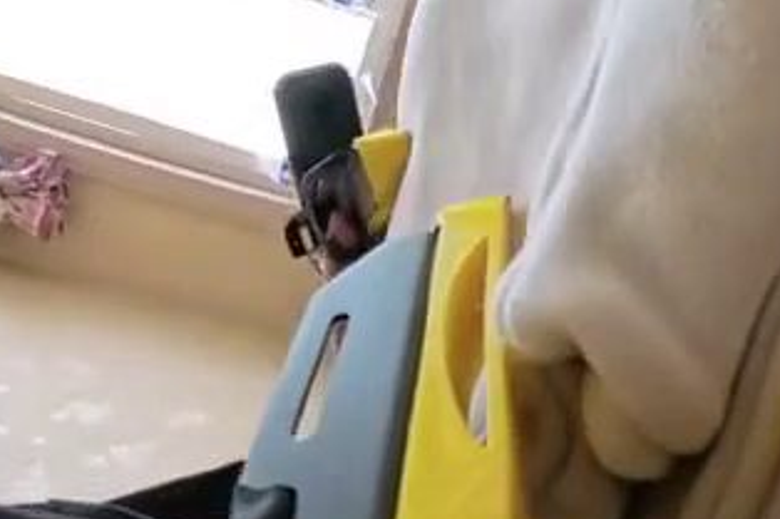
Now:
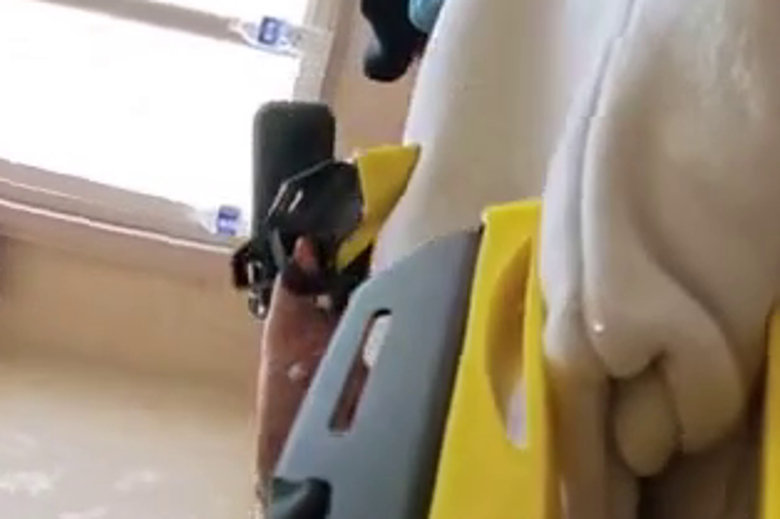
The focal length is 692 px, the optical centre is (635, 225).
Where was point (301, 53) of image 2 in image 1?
[375, 15]
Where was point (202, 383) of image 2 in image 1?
[258, 327]
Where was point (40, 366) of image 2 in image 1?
[102, 298]
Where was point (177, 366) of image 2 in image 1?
[234, 307]
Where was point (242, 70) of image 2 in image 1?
[317, 27]
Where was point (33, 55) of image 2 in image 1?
out of view
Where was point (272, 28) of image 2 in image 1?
out of view
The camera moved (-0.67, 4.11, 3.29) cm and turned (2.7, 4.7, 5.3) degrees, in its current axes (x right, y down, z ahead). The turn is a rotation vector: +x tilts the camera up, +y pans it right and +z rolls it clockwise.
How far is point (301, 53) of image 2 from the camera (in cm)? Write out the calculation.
Same point in image 1: (375, 15)
Lens distortion: too large to triangulate
Estimated depth ≈ 173.9 cm
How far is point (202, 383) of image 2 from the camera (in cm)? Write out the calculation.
Same point in image 1: (258, 327)
Lens distortion: too large to triangulate
Estimated depth ≈ 158.0 cm
